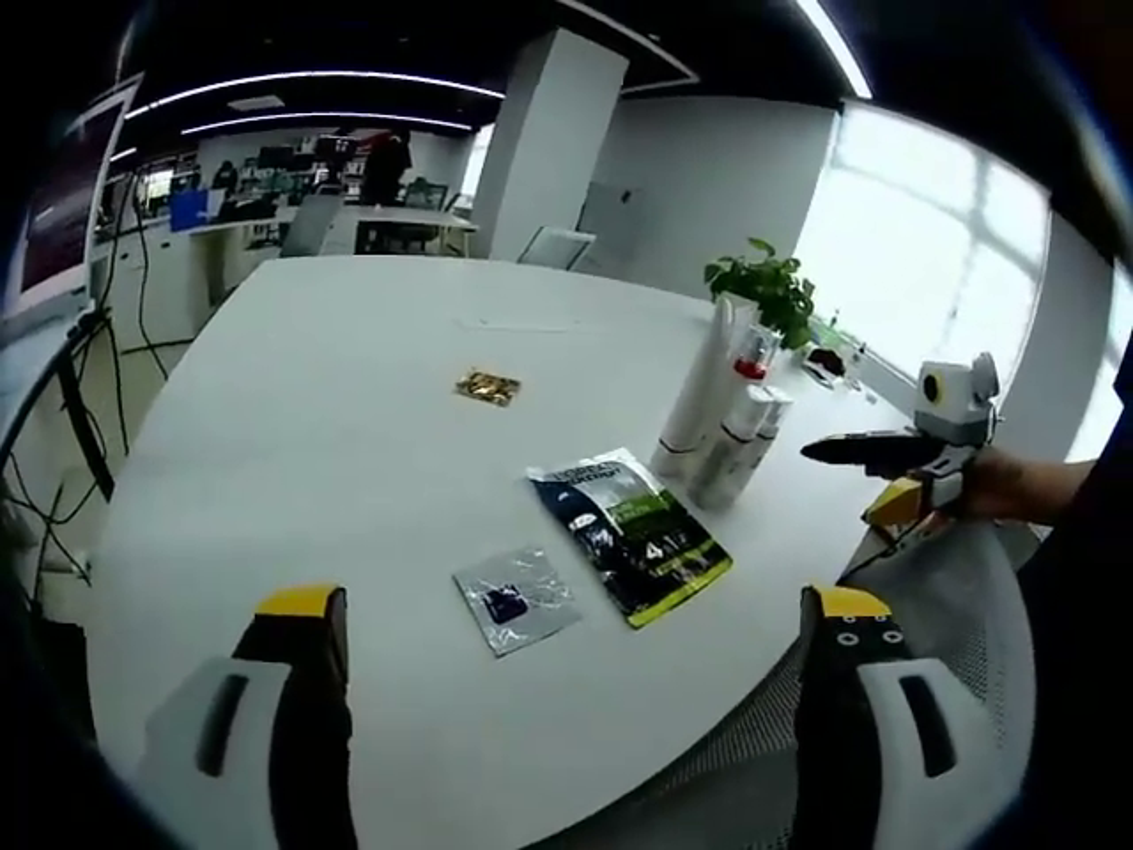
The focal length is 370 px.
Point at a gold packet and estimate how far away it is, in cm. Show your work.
Pixel: (498, 390)
Endpoints: (458, 380), (513, 394)
Size in pixels = √((513 - 458)² + (394 - 380)²) = 57 px
True size ≈ 6.7 cm
Distance from the camera = focal length · true size / size in pixels = 370 · 6.7 / 57 = 43.5 cm
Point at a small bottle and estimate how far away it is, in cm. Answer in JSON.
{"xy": [714, 491], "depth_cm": 33.0}
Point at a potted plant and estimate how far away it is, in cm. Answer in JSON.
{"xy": [769, 282], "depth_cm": 92.2}
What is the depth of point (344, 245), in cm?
169.8
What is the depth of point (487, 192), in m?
2.60
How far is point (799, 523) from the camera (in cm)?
35.7
